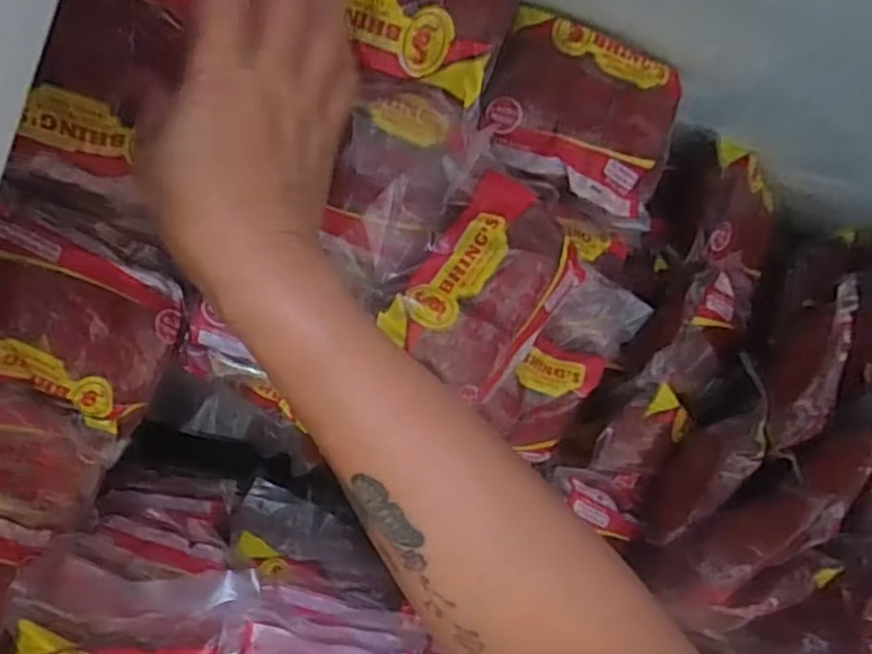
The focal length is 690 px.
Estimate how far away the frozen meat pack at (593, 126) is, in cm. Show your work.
Opposite edges: (492, 71), (670, 148)
Actual size: about 12.1 cm
Size in the image = sqrt((670 - 492)^2 + (148 - 71)^2) = 194 px
Depth = focal length * actual size / size in the image = 690 * 12.1 / 194 = 43.0 cm
